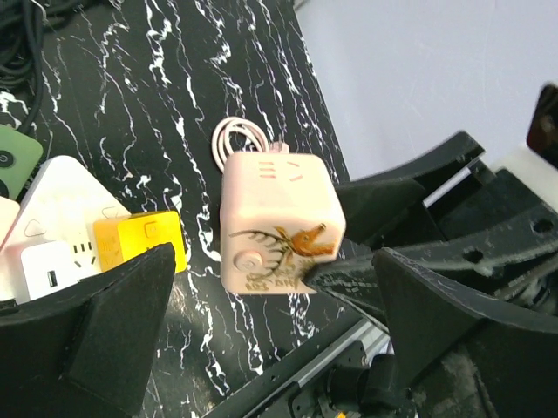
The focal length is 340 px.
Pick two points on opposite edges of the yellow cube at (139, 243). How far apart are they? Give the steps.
True span ≈ 8.0 cm
Edge pixels: (97, 247), (182, 240)
Span in pixels = √((182 − 97)² + (247 − 240)²) = 85 px
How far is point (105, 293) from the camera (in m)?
0.090
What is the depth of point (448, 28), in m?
0.614
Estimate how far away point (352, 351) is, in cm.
58.9
